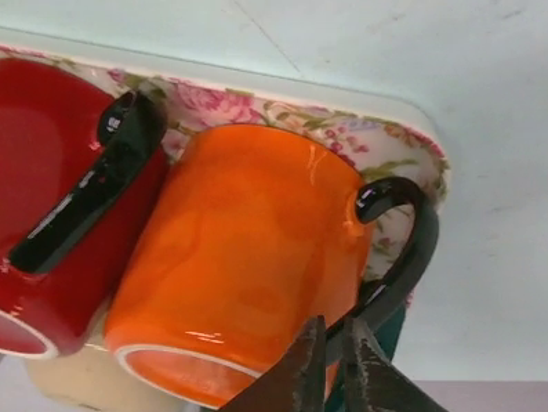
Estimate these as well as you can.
* **the floral tray near (372,140) depth value (mm):** 192
* **the spot at (10,103) camera range (mm):** 197
* **range the floral tray near (372,140) to the spot at (315,167) (mm):** 24
* **the spot at (293,156) distance to camera (mm):** 185
* **Distance (the spot at (53,284), the spot at (130,183)) (mm):** 40
